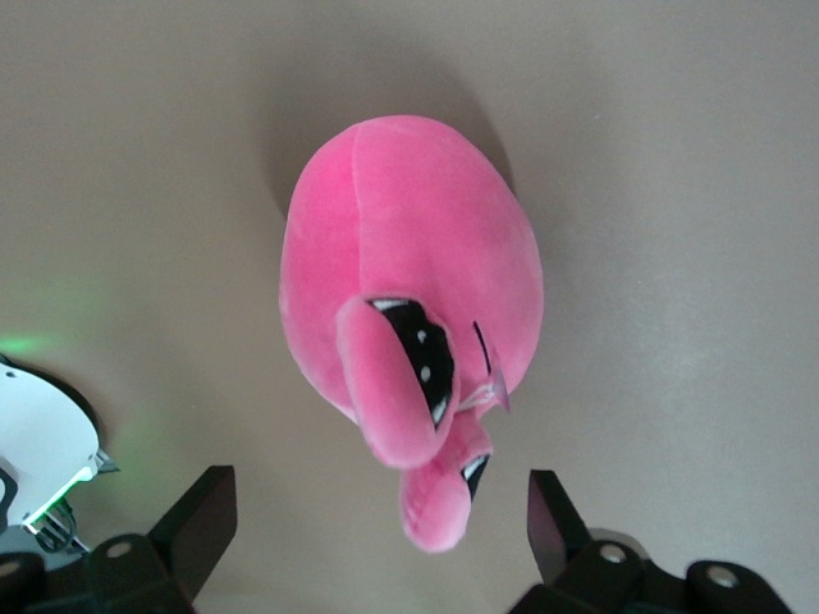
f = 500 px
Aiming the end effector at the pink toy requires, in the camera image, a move up.
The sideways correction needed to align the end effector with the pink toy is 10 millimeters right.
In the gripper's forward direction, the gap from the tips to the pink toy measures 33 millimeters.
